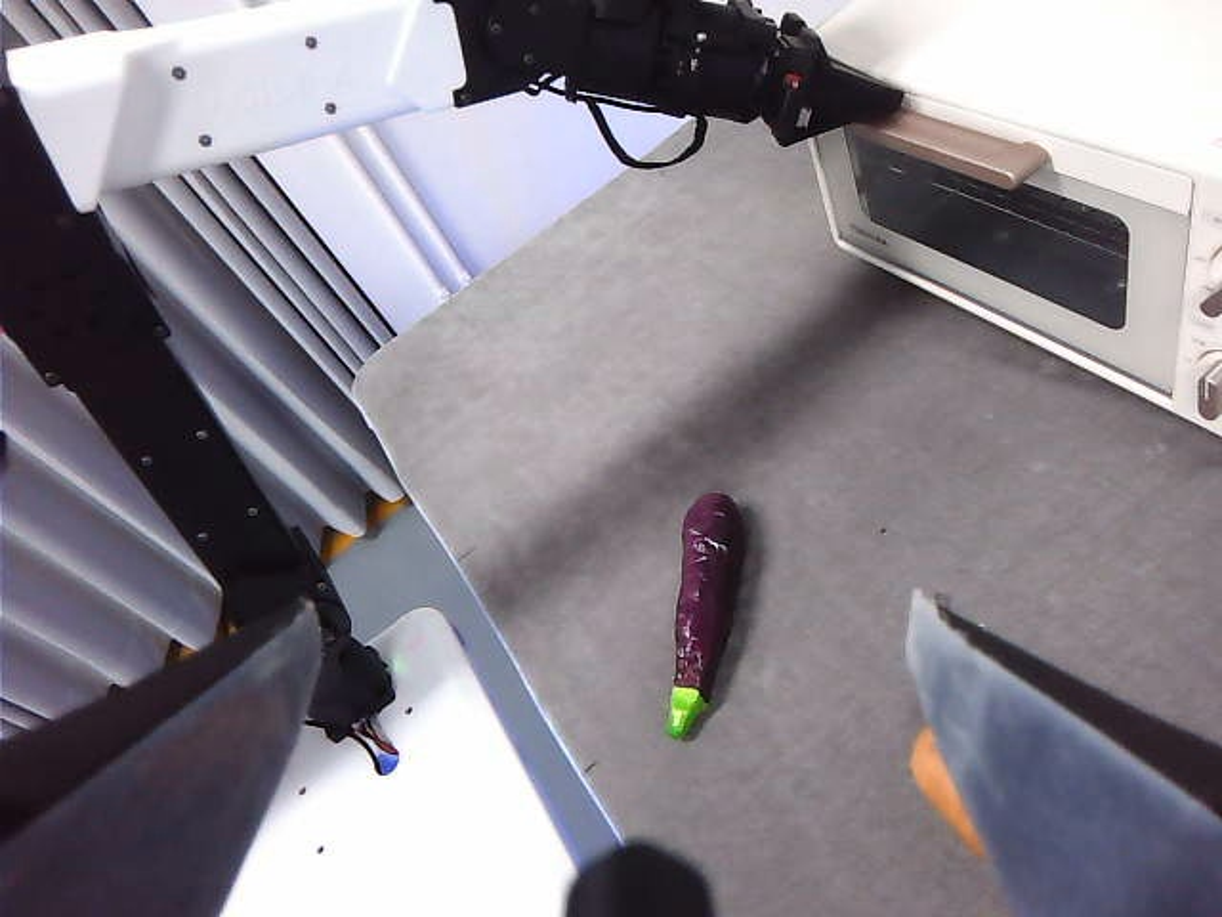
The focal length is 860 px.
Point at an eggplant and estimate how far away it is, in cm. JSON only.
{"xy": [715, 533], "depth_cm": 57.9}
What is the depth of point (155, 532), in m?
1.64
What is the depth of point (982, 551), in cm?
54.0
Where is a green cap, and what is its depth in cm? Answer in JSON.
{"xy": [690, 705], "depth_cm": 9.6}
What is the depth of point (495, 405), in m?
0.80
